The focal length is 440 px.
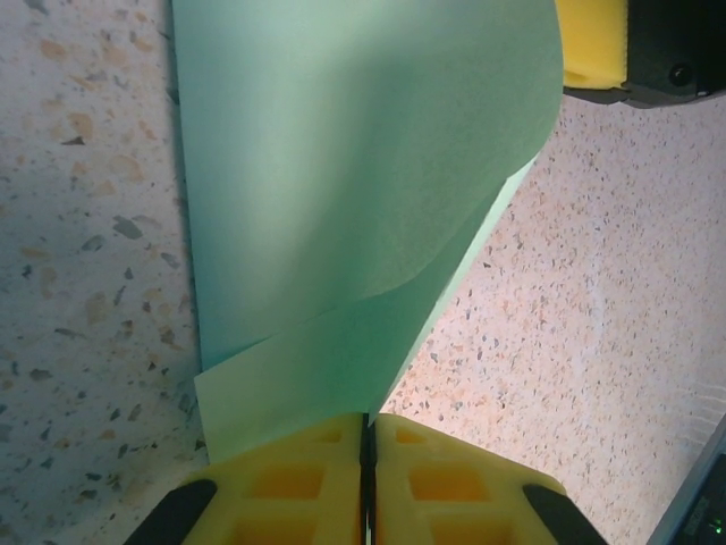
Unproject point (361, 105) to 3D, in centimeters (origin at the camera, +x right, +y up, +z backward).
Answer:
(0.0, 3.4, -9.0)

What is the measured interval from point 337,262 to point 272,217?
0.67 inches

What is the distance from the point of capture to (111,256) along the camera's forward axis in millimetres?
77

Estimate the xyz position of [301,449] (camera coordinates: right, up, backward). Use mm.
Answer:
(-10, -29, -73)

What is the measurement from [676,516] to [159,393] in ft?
1.322

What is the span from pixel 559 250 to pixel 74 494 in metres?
0.174

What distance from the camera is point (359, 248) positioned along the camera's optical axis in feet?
0.313

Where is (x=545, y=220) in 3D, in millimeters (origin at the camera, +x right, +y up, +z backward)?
(71, 20, -171)

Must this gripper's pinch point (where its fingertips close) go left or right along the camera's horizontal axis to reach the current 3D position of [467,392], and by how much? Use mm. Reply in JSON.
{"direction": "right", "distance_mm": 34}

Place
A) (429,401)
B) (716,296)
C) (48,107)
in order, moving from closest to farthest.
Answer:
(48,107) < (429,401) < (716,296)

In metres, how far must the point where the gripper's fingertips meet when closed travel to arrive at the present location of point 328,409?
0.011

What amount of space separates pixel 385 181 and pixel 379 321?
30 millimetres

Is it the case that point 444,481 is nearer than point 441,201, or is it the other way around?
point 444,481

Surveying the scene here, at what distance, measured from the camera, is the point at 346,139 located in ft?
0.297

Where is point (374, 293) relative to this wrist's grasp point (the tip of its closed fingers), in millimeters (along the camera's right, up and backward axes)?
(1, 30, -4)

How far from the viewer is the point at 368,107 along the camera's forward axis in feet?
0.297

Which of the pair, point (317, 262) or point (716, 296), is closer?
point (317, 262)

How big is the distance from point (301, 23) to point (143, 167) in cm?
4.0

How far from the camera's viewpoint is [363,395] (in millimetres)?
97

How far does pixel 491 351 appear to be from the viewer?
15.5cm

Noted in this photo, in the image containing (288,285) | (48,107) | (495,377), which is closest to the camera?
(48,107)

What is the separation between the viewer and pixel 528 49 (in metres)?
0.087

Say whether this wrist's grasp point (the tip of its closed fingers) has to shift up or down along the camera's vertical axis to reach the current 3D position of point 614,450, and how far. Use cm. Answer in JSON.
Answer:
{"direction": "down", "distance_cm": 6.3}

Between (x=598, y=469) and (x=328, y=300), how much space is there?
20.8 centimetres

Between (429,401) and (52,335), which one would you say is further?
(429,401)

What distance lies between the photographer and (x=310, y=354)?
95mm

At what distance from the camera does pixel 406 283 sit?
0.096 metres
